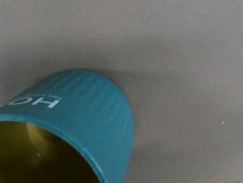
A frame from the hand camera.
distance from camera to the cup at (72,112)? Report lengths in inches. Approximately 6.5in.
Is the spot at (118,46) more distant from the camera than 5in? yes
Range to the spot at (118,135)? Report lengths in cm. Close to 18.9cm.
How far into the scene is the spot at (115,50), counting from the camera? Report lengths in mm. Looks like 221mm.
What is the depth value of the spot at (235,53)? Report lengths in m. 0.212m.
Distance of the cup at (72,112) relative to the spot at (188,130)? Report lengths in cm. Looks like 9.2cm.
